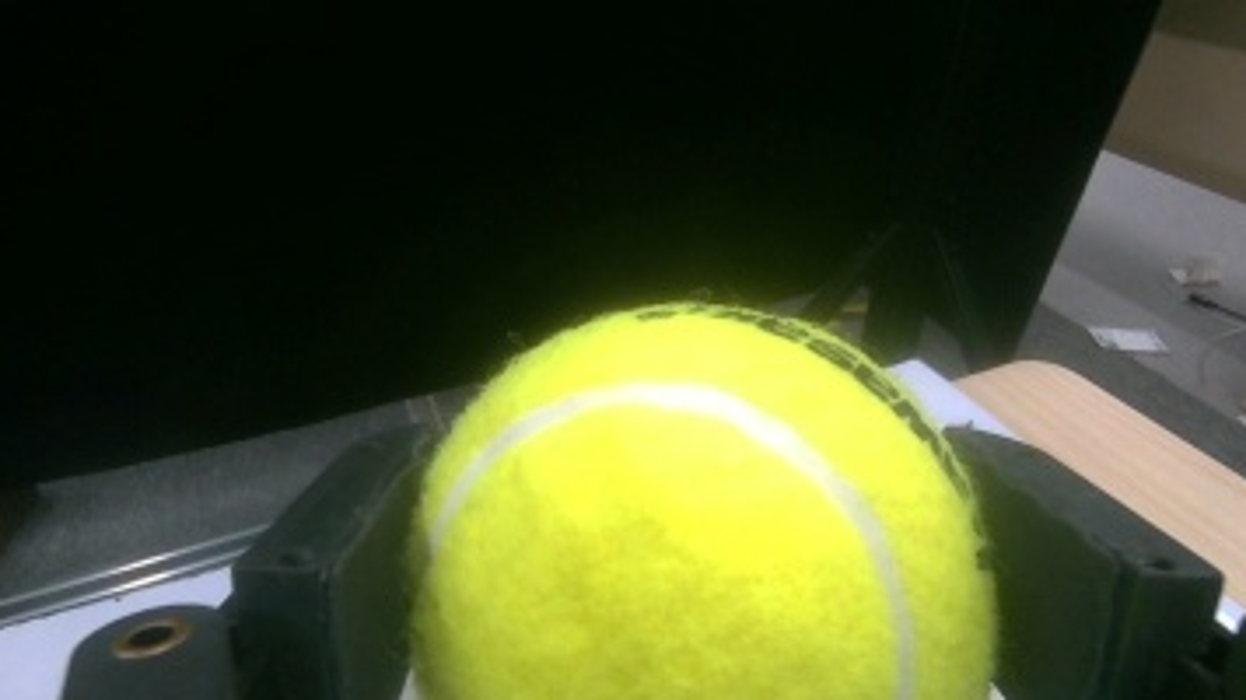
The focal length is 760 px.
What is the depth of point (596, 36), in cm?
93.1
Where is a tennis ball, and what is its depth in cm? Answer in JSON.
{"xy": [705, 610], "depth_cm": 6.4}
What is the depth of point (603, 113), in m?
1.004
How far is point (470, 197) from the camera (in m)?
1.017
